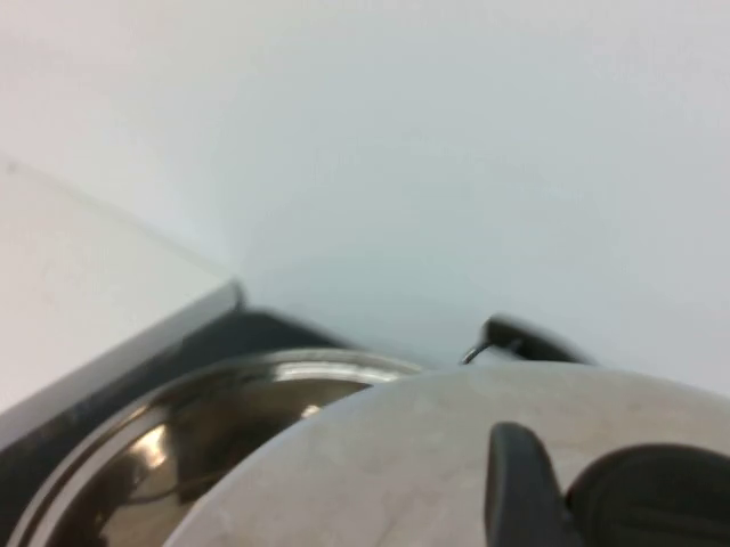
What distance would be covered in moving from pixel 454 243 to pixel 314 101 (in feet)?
0.50

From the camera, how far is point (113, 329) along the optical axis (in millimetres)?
677

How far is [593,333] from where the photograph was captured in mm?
460

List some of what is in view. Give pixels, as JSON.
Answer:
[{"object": "lid", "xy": [376, 467]}]

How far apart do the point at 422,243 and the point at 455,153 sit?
0.09 m

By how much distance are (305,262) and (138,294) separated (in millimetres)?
204

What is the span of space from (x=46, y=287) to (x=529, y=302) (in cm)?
51.9

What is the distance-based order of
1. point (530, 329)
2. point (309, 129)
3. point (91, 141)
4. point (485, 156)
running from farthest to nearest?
point (91, 141), point (309, 129), point (485, 156), point (530, 329)

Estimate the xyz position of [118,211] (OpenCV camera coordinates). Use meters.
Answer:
(-0.288, -0.091, 0.819)

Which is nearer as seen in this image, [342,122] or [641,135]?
[641,135]

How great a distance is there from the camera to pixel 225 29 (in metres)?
0.55

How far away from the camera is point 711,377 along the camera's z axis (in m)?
0.42

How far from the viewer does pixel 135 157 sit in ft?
2.42

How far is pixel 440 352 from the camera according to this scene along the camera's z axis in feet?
1.87

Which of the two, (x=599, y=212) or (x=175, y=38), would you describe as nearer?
(x=599, y=212)

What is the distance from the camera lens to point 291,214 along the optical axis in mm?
613

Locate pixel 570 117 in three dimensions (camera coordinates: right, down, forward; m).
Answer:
(0.119, -0.098, 0.398)

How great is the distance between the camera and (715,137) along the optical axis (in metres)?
0.35
